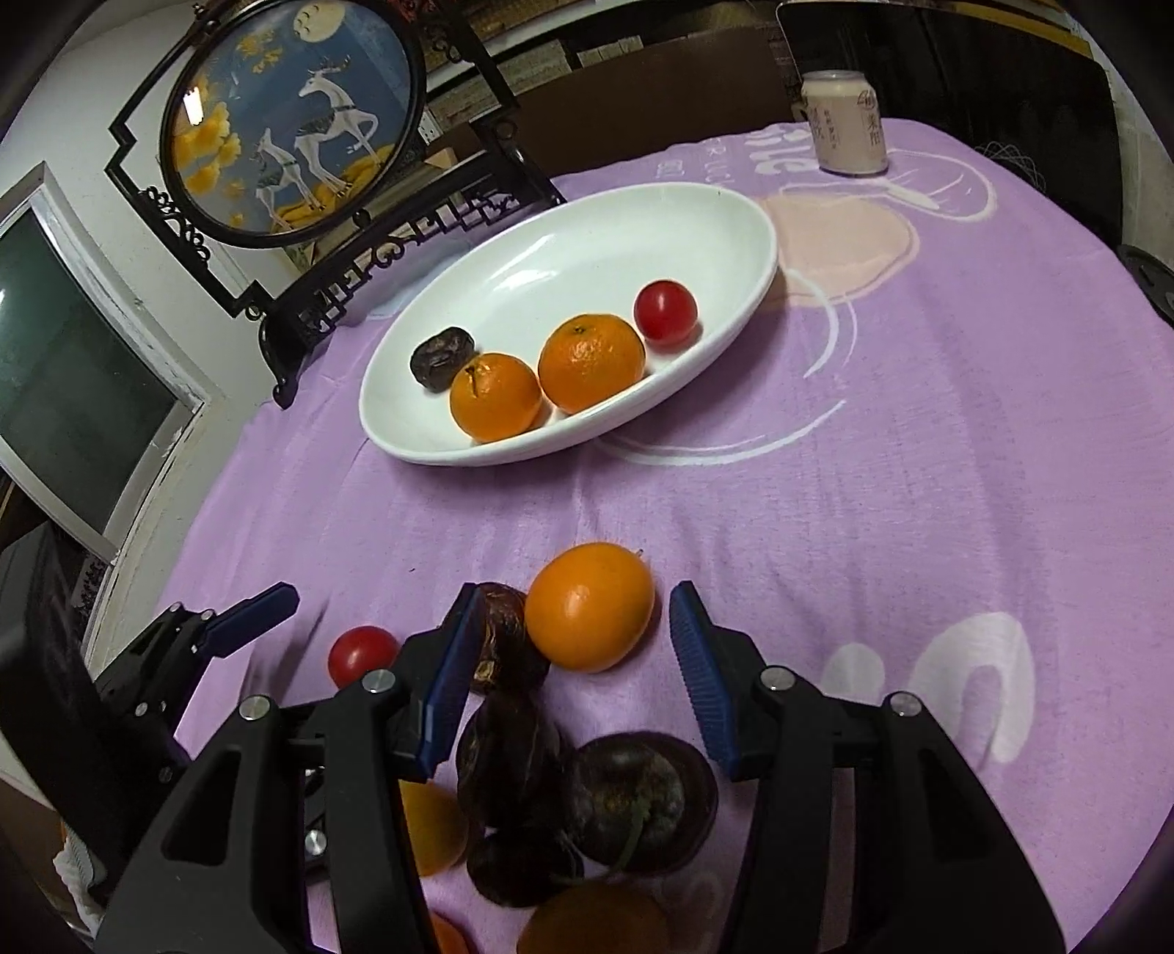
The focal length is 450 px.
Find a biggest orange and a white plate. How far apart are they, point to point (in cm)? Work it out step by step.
Biggest orange: at (588, 604), depth: about 12.0 cm
White plate: at (588, 253), depth: about 29.7 cm
Gap across the image: about 19.7 cm
Depth gap = 29.7 - 12.0 = 17.7 cm
Total distance = sqrt(gap across the image^2 + depth gap^2) = sqrt(19.7^2 + 17.7^2) = 26.5 cm
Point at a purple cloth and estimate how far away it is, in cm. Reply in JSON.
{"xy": [919, 481], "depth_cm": 11.9}
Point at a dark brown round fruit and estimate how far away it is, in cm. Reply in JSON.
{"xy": [625, 776], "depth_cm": 9.2}
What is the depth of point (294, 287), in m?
0.42
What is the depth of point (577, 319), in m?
0.18
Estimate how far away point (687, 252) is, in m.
0.25
